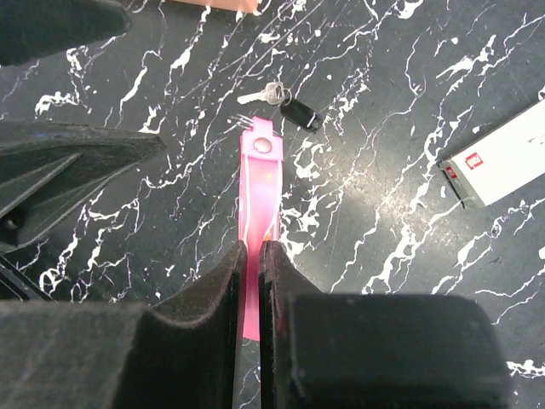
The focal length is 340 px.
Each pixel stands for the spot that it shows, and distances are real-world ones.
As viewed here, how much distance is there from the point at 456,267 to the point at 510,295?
0.056 metres

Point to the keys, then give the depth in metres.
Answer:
(271,95), 0.362 metres

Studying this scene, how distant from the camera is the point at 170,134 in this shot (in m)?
0.389

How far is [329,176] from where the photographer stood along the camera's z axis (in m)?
0.357

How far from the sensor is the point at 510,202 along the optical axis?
324mm

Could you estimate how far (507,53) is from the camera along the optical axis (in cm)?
32.0

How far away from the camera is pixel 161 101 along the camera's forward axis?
0.389 metres

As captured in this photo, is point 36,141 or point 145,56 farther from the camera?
point 145,56

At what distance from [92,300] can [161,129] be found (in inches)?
9.11

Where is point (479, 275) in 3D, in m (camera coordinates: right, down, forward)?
(0.206, 0.068, 0.332)

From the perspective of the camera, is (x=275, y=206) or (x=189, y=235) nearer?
(x=275, y=206)

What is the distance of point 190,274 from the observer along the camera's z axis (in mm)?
391

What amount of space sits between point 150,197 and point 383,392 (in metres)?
0.400

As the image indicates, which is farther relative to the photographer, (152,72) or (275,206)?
(152,72)

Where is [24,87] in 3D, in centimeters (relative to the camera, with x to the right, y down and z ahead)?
(-31.9, -15.4, 42.5)

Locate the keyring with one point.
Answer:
[300, 114]

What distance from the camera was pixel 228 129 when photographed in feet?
1.232

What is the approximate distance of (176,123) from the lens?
15.23 inches

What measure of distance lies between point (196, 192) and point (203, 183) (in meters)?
0.013
